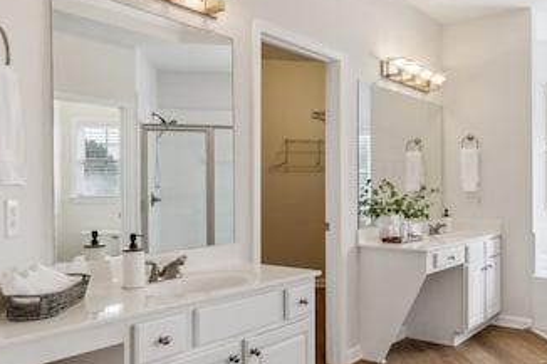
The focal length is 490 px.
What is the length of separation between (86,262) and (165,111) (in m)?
0.75

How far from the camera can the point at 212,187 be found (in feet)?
8.41

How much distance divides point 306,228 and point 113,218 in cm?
357

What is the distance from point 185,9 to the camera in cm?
245

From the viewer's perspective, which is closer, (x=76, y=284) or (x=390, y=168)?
(x=76, y=284)

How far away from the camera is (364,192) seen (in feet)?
11.7

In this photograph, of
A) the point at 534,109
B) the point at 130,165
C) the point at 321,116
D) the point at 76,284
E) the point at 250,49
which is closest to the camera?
the point at 76,284

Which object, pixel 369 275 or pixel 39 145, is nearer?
pixel 39 145

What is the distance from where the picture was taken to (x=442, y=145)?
4465 millimetres

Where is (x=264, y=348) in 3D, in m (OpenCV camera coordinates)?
(-0.02, 0.69, 2.07)

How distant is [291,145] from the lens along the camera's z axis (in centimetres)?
565

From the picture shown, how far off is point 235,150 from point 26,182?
1045mm

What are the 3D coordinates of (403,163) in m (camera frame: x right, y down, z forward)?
(1.10, -0.16, 4.00)

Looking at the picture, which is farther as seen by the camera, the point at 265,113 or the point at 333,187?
the point at 265,113

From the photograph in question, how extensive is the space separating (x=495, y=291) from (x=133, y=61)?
10.9ft

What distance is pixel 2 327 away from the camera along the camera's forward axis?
5.20 feet

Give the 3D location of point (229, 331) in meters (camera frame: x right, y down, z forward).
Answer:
(-0.15, 0.57, 1.95)

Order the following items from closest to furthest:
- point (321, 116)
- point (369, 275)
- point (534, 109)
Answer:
point (369, 275) < point (534, 109) < point (321, 116)

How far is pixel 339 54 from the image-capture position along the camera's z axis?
3.35 metres

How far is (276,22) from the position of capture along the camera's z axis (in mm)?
2898

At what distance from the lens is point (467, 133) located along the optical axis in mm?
4308

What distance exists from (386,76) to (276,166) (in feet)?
7.16

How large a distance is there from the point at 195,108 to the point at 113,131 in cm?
44
